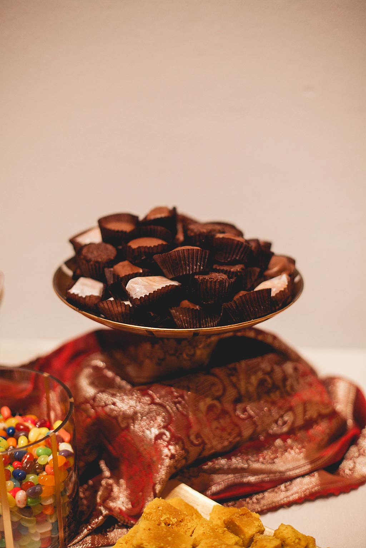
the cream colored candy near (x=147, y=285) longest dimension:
0.04m
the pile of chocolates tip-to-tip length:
0.17m
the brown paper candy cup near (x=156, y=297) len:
0.04m
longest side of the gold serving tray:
0.17m
